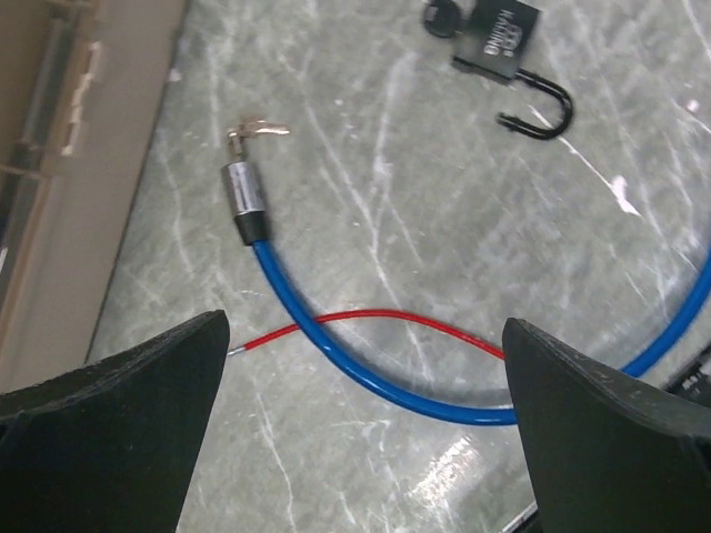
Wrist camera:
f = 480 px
The left/right gap between the gripper fingers and the black padlock measures 0.08 meters right.
The remaining forward travel before the fingers are even with the black padlock is 0.26 meters.
